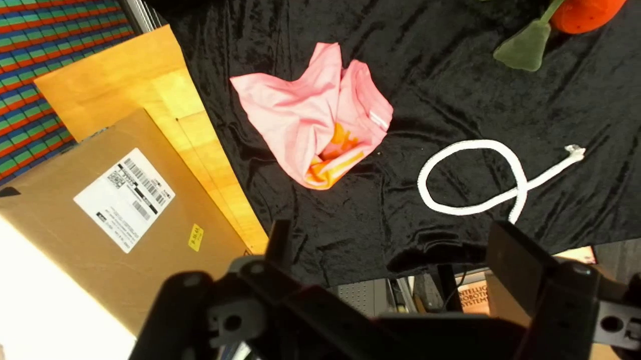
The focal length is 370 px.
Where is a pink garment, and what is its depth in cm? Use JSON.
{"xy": [319, 115], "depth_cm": 55.1}
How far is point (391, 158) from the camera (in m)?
0.645
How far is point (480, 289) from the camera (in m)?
1.223
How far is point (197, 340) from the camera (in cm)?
9.2
